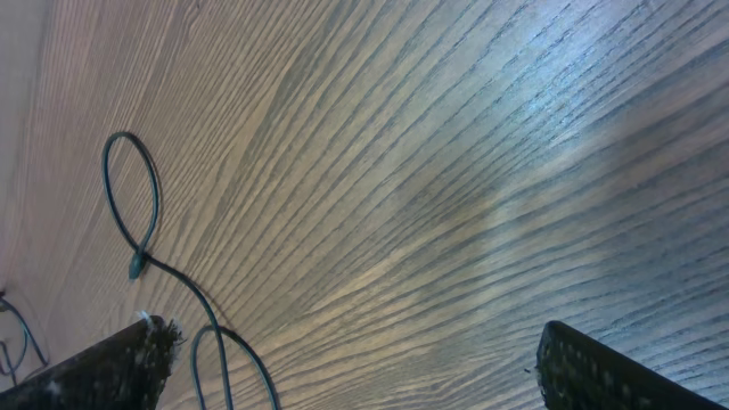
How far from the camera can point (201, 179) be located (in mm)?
280

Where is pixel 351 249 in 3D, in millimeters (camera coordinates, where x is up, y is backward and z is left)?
(-27, -217, 6)

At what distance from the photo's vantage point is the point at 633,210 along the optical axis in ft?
0.460

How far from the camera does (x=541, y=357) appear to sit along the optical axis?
0.094 meters

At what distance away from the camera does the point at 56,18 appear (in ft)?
1.154

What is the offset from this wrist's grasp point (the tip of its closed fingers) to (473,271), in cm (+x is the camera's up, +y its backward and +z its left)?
(0.2, -8.5, -5.5)

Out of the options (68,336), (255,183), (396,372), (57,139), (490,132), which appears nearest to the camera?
(490,132)

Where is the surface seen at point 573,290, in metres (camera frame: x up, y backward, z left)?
(-0.037, -0.157, -0.091)

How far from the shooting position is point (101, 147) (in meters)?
0.354

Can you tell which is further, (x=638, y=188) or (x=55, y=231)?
(x=55, y=231)

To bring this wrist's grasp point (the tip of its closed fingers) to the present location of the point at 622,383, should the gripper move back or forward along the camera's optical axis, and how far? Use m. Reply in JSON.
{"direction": "back", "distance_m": 0.029}

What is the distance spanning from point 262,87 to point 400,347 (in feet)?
0.581

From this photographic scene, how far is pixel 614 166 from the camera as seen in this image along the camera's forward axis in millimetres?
141

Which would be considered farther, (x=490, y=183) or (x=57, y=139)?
(x=57, y=139)

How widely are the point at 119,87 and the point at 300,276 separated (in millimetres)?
236

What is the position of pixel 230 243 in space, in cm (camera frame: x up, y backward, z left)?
(-2.9, -27.5, 9.7)

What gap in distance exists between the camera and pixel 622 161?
139mm

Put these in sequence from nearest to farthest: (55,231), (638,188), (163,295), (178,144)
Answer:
(638,188) → (178,144) → (163,295) → (55,231)

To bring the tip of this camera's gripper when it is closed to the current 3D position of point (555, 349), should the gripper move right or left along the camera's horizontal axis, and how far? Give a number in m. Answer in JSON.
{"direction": "right", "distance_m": 0.046}

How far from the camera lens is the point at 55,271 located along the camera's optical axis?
1.610 feet

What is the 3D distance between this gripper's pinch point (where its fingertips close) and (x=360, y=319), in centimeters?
13.3

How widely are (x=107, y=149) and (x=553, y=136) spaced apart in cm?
37.8

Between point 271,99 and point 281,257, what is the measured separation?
103 millimetres

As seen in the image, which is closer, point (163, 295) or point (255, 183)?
point (255, 183)

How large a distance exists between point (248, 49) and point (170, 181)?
0.139m

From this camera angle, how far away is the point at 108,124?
33.8cm

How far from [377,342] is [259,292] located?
100mm
